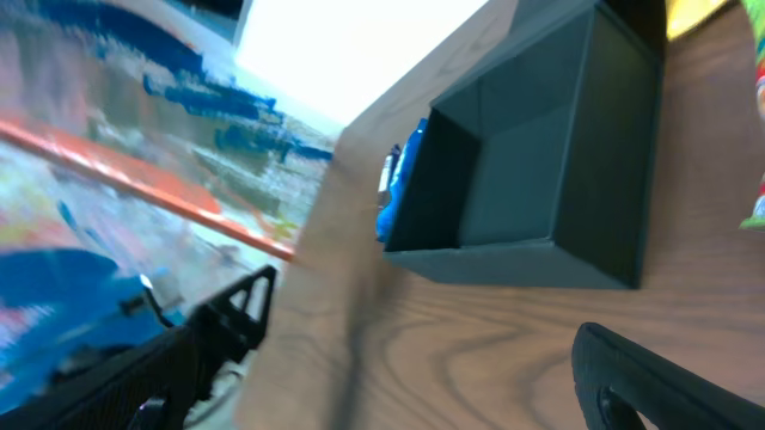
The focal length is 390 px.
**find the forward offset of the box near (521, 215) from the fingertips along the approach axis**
about 24.3 centimetres

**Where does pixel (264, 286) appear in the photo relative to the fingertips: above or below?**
above

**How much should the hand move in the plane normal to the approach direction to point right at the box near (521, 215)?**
right 12.6 centimetres; down 7.5 centimetres

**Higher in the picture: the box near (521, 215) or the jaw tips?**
the box near (521, 215)

